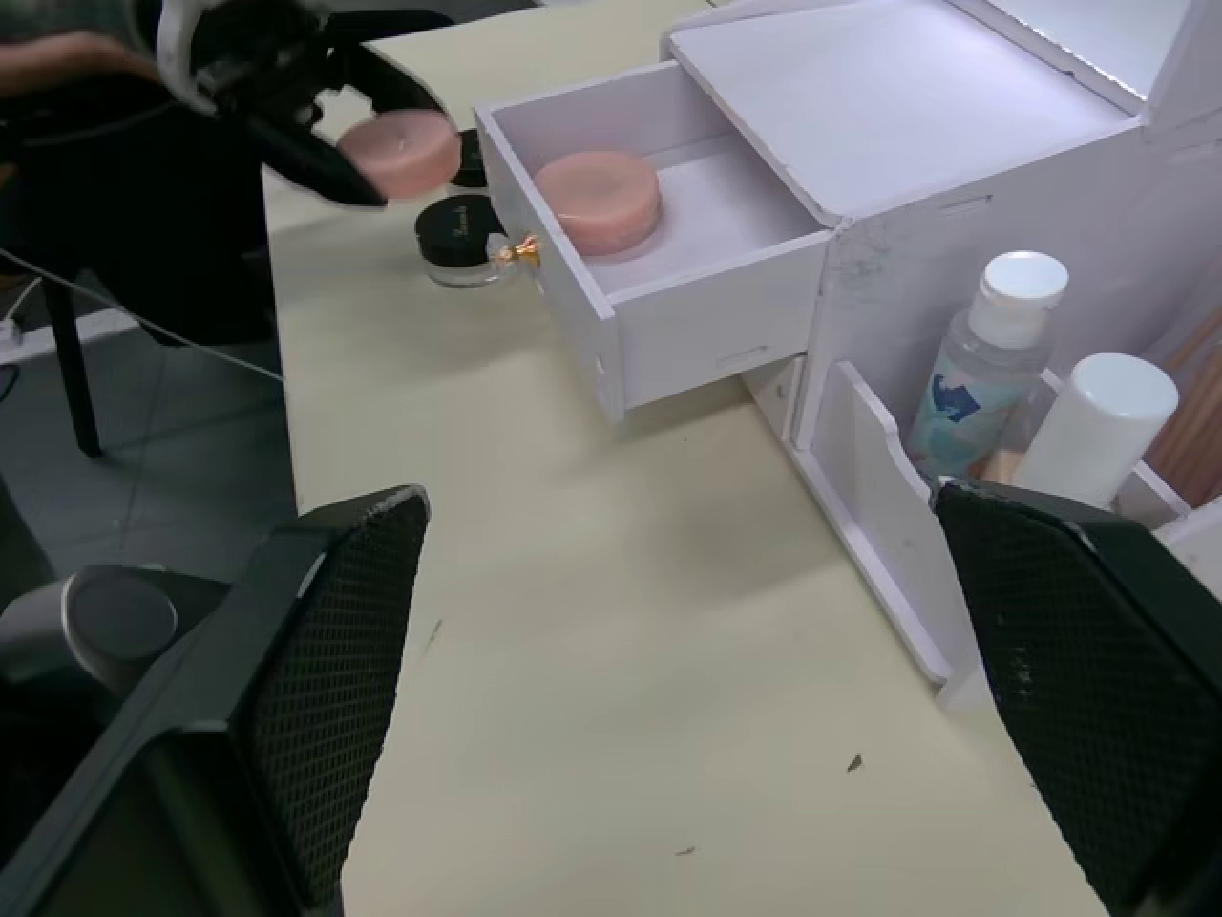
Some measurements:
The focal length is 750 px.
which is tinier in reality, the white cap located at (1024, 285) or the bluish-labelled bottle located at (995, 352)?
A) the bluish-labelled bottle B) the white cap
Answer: B
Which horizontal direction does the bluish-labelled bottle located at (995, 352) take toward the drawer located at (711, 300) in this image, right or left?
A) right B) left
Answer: B
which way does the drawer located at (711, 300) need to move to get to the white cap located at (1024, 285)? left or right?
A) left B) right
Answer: B
